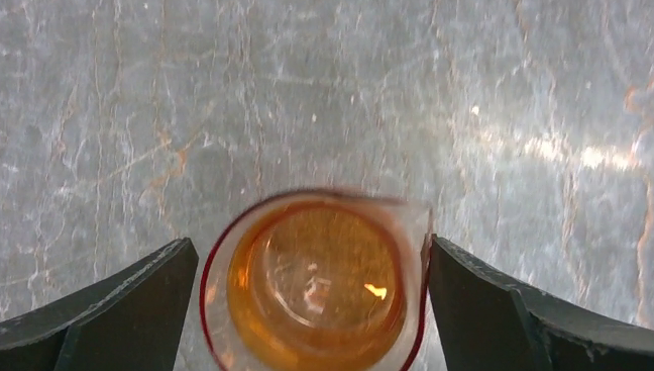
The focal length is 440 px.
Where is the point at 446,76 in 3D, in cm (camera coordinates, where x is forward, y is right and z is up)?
(26.7, 7.2, 6.6)

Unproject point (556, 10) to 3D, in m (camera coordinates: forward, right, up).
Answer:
(0.265, 0.137, 0.105)

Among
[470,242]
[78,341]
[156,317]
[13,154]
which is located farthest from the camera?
[13,154]

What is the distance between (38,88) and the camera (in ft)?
0.94

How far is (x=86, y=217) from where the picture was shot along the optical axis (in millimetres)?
276

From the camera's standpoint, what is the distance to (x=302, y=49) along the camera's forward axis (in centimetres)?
27.4

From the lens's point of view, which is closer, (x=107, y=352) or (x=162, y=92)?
(x=107, y=352)

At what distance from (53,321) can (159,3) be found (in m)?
0.26

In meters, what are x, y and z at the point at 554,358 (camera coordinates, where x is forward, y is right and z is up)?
(0.072, 0.037, -0.029)

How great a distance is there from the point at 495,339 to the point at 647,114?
233 millimetres

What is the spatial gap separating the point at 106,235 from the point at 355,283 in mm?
162

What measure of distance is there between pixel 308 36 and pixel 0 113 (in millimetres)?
213

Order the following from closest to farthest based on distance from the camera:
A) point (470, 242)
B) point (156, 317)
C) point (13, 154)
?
point (156, 317) → point (470, 242) → point (13, 154)

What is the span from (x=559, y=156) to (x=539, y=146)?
0.01 meters

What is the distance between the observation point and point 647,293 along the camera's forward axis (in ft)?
0.82

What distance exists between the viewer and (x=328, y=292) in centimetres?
26.2

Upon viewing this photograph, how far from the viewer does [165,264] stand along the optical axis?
11.7 centimetres

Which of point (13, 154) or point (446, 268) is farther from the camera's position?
point (13, 154)

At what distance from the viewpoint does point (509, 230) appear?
0.26 m

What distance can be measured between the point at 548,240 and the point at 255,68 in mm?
205

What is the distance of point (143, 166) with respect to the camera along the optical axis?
0.28 m

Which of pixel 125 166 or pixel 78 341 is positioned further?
pixel 125 166

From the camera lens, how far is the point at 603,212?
25.5 cm
